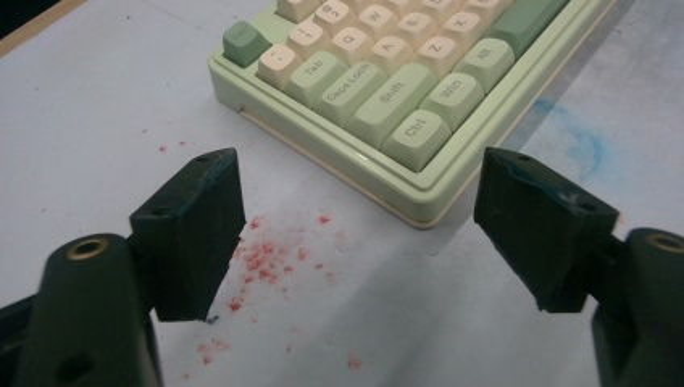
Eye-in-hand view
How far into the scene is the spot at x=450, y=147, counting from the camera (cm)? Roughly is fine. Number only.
13
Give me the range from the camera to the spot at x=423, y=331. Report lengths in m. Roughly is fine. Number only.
0.12
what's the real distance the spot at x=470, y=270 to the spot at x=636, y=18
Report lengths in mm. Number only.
158
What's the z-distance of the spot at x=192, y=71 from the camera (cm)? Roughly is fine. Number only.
23
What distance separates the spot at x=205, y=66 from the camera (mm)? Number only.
229
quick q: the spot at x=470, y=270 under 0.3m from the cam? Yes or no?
yes
